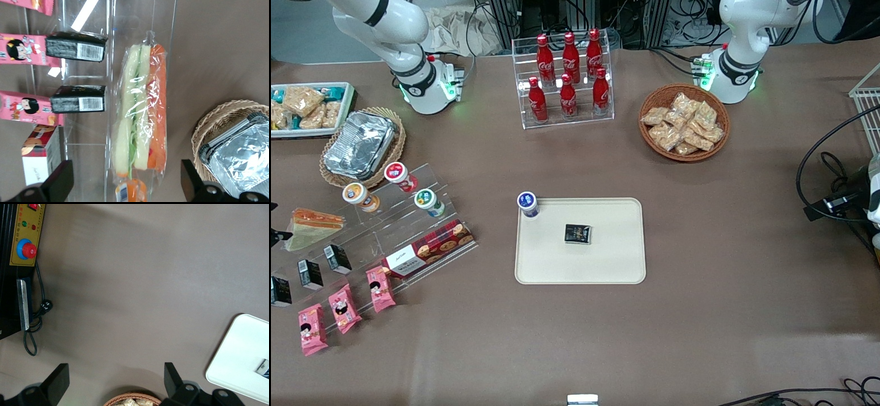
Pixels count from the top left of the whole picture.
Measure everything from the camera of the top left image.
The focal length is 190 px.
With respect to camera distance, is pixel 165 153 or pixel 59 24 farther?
pixel 59 24

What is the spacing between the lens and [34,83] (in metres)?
0.398

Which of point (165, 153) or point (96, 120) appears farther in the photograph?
point (96, 120)

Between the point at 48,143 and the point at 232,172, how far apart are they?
41.3 centimetres

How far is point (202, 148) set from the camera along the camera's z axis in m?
0.401

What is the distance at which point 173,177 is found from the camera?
0.512 meters

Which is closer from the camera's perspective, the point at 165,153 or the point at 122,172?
the point at 122,172

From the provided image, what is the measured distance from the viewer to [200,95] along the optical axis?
1.398 feet

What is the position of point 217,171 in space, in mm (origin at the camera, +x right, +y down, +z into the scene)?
(188, 160, 428)

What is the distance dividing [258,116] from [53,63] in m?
0.401

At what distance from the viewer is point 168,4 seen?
13.86 inches

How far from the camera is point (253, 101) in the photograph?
0.404m

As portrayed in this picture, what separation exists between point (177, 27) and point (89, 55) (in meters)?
0.209

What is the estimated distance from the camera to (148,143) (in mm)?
182

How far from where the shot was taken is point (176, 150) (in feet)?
1.574

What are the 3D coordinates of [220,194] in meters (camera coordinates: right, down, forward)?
(0.042, 0.046, 0.092)

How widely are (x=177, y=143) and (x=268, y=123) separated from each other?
20.0 cm
